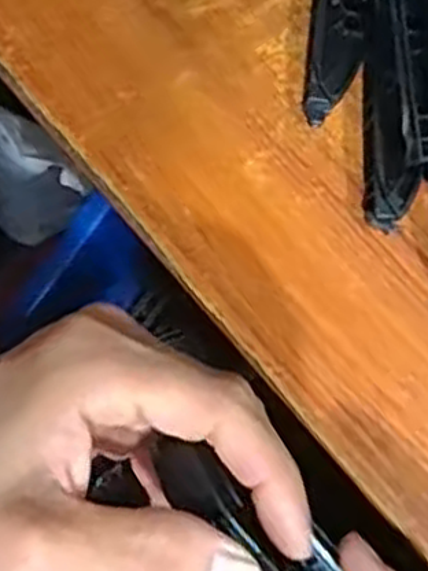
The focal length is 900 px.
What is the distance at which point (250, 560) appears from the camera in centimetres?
23.0

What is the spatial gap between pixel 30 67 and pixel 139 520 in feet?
0.535

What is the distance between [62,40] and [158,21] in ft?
0.112

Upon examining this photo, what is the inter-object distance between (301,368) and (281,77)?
9.8 cm

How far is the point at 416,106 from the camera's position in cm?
26.6

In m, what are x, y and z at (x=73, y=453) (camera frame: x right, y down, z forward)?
(-0.033, 0.039, 0.229)

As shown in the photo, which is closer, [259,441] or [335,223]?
[259,441]

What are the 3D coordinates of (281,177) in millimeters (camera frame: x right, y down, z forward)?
(23, -36, 301)

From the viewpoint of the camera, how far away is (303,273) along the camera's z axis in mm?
295

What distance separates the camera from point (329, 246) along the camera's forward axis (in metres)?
0.296

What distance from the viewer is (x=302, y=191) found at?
0.299 m

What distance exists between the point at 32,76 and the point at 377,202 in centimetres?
12.8

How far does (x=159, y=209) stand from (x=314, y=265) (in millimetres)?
54

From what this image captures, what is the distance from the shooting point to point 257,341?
11.53 inches

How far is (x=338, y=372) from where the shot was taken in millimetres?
291

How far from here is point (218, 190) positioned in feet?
0.989

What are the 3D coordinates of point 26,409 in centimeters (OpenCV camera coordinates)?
(-4.3, 2.8, 22.2)

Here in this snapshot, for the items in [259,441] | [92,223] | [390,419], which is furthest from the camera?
[92,223]

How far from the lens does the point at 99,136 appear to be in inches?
12.09

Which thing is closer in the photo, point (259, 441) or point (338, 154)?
point (259, 441)

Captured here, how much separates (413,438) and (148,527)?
0.100m

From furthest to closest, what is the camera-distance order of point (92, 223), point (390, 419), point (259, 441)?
point (92, 223), point (390, 419), point (259, 441)
